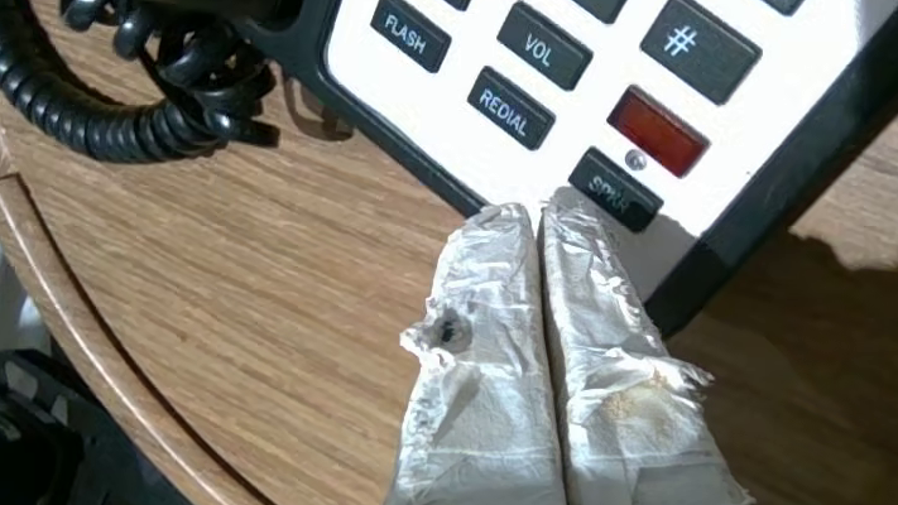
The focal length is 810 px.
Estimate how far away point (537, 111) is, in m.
0.121
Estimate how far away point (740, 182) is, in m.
0.111
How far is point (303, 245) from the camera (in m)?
0.197
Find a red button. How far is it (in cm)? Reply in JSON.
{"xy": [658, 130], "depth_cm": 11.3}
